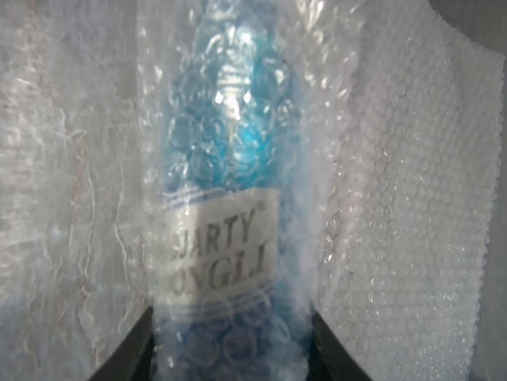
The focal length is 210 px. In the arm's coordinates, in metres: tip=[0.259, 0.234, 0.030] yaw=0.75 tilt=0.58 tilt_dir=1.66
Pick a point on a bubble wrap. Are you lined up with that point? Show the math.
Bubble wrap: pixel (410, 205)
Going straight down, the gripper lands at: (214, 290)
Gap right in the picture ≈ 0.142 m
Gap up in the picture ≈ 0.038 m
Picture right, in the arm's axes = (cos(yaw), sin(yaw)) = (cos(0.75), sin(0.75)) = (0.732, 0.682)
Picture up, in the arm's axes = (-sin(yaw), cos(yaw)) = (-0.682, 0.732)
Move = gap right × picture right + gap up × picture up = 0.142 × (0.732, 0.682) + 0.038 × (-0.682, 0.732) = (0.078, 0.125) m
Target = tip + move = (0.259, 0.234) + (0.078, 0.125) = (0.337, 0.359) m
Length of the move = √(0.078² + 0.125²) = 0.147 m
Lined up (within 0.02 m)? 0.147 ≥ 0.02, so no
